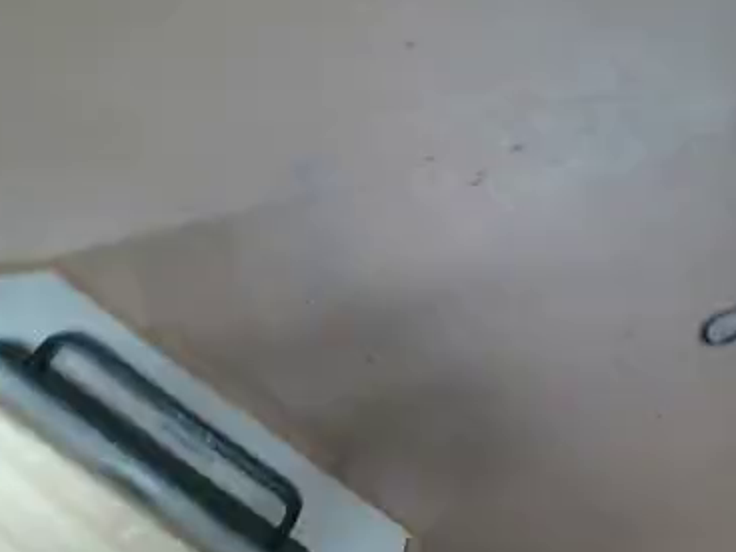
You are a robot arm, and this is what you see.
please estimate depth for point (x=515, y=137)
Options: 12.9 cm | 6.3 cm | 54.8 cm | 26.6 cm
54.8 cm
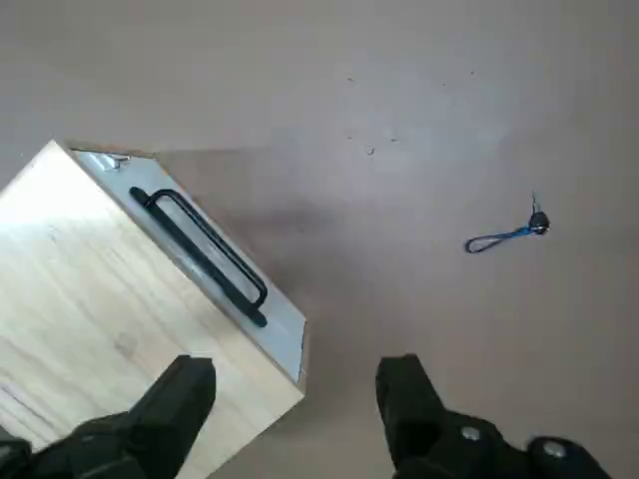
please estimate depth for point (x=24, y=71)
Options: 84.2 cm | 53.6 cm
53.6 cm
